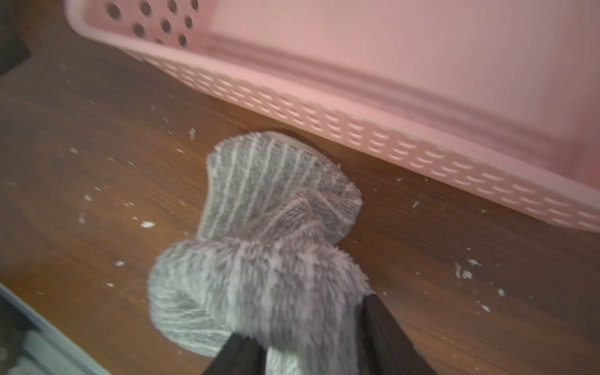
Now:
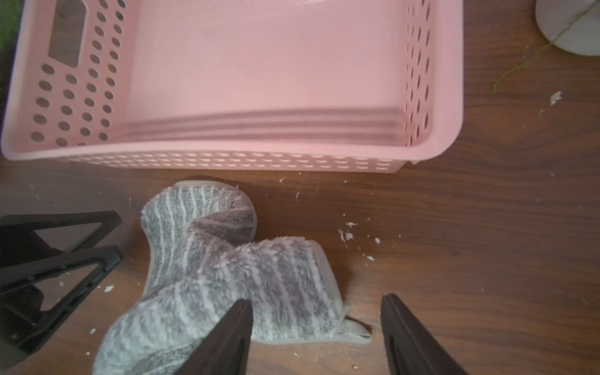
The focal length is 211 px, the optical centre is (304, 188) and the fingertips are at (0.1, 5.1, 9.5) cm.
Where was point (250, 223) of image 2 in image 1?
[354, 220]
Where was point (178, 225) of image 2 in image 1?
[253, 180]
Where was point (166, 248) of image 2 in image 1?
[229, 199]
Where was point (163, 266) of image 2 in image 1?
[221, 217]
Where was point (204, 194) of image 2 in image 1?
[300, 160]
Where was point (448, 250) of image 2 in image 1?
[585, 334]
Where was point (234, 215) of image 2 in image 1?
[347, 206]
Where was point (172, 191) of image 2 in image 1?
[262, 139]
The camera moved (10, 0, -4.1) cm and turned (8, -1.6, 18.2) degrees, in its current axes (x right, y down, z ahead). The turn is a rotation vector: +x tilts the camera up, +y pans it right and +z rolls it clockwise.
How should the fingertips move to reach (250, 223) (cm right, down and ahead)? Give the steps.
Same point in image 1: (354, 220)
Lens distortion: small
Corrected for the turn = (354, 220) rotated by (-8, 1.6, -18.2) degrees = (374, 232)
Disparity in x = 374 - 250 = 124 px
Pixels from centre = 374 - 304 = 70 px
Depth = (focal length * move right - pixels from centre * move ahead) / disparity = (211 * 10 - 70 * (-4.1)) / 124 = (2110 - (-287)) / 124 = 2397 / 124 = 19.3 cm
Right of the camera: about -5.0 cm
Down from the camera: about 3.0 cm
From the fingertips = (right, down, depth) - fingertips = (-5.0, 3.0, 19.3) - (0.1, 5.1, 9.5) = (-5.1, -2.1, 9.8) cm
If I closed now, would that point be between the fingertips? no
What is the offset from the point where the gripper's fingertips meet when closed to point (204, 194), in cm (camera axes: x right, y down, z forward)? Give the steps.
Same point in image 1: (300, 160)
Lens distortion: small
Corrected for the turn = (300, 160) rotated by (-8, 1.6, -18.2) degrees = (302, 191)
Disparity in x = 302 - 204 = 98 px
Pixels from centre = 302 - 304 = -2 px
Depth = (focal length * move right - pixels from centre * move ahead) / disparity = (211 * 10 - (-2) * (-4.1)) / 98 = (2110 - 8.2) / 98 = 2101.8 / 98 = 21.4 cm
Right of the camera = (x - centre x) * depth / focal length = (204 - 304) * 21.4 / 211 = -10.1 cm
Down from the camera = (y - centre y) * depth / focal length = (194 - 188) * 21.4 / 211 = 0.6 cm
From the fingertips = (right, down, depth) - fingertips = (-10.1, 0.6, 21.4) - (0.1, 5.1, 9.5) = (-10.2, -4.5, 11.9) cm
If I closed now, would that point be between the fingertips? no
